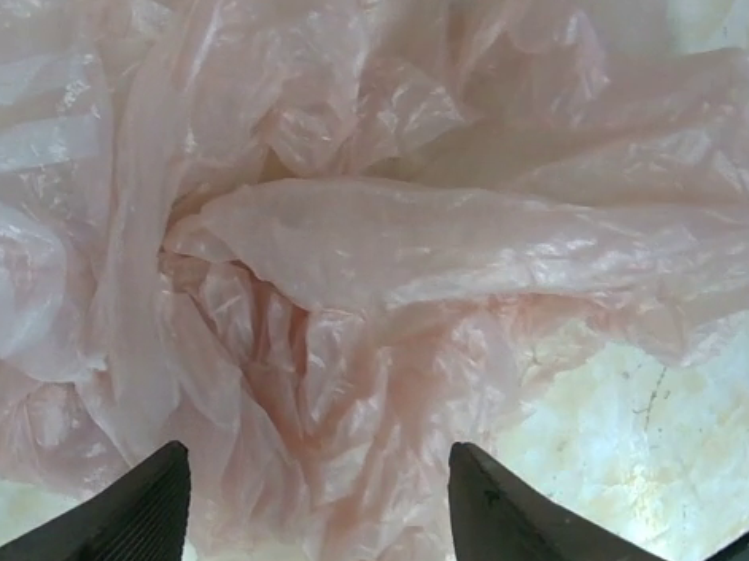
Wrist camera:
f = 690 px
How far does the arm still need to advance before the fingertips are even with the pale-pink trash bag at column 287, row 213?

4.7 centimeters.

what's the side-to-side gap from the fingers to the pale-pink trash bag

0.8 centimeters to the left.

